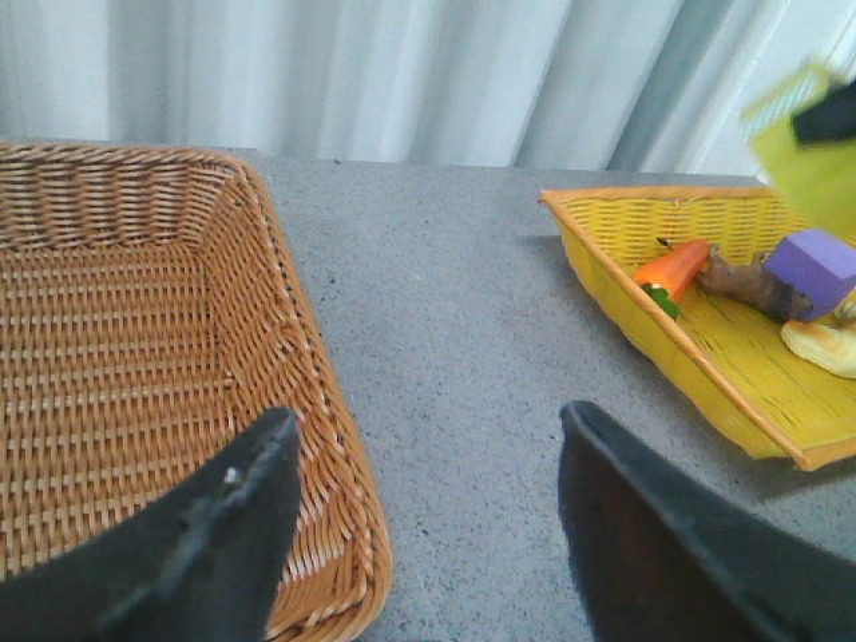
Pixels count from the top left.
Input: With x growing to the right, is centre_x minus the yellow basket at (696, 363)'s x greater than zero?
Output: no
Input: To slide the brown basket at (135, 336) away from the centre of the photo, which side of it should I push, right or left?
Output: right
